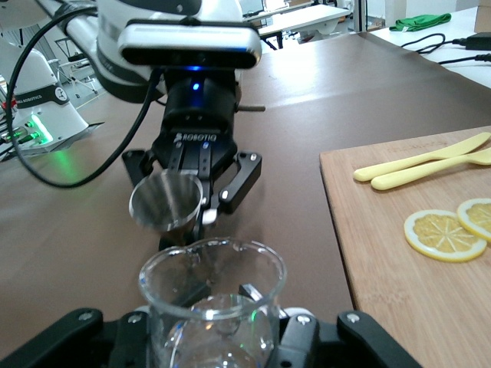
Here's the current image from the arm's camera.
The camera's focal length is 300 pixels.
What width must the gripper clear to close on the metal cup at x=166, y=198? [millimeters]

Maybe 43 mm.

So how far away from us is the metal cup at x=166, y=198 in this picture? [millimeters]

It's about 203 mm away.

